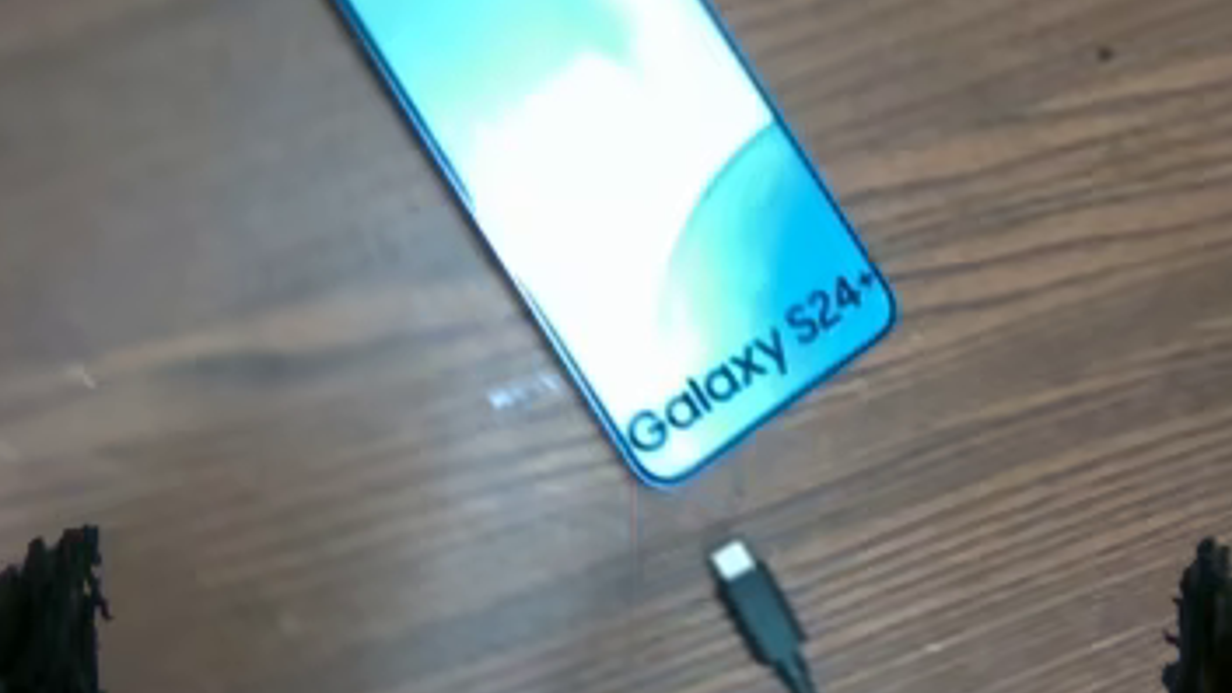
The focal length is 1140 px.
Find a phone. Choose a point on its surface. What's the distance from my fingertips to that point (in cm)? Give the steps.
Where the fingertips would meet: pixel (637, 626), depth ≈ 9.5 cm
Phone: pixel (663, 225), depth ≈ 26.0 cm
Ahead = object depth - fingertip depth = 26.0 - 9.5 = 16.5 cm
Right of the fingertips ≈ 0.4 cm
Down from the fingertips ≈ -3.3 cm
Straight-line distance = √(ahead² + right² + down²) = √(16.5² + 0.4² + (-3.3)²) = 16.8 cm
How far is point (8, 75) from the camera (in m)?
0.24
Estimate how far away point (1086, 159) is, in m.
0.30
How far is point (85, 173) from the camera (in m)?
0.24
